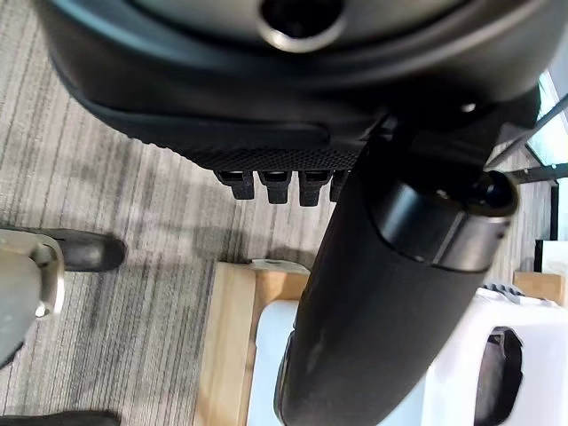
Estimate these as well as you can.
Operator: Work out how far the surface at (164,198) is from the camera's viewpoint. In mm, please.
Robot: 513 mm
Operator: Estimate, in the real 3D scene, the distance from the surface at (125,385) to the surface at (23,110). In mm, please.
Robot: 480 mm
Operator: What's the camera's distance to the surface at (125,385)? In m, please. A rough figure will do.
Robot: 0.47 m
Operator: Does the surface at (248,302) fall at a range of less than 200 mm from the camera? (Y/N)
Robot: N
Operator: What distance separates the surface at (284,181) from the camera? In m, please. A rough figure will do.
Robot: 0.16 m
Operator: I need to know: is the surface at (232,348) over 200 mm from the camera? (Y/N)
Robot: Y
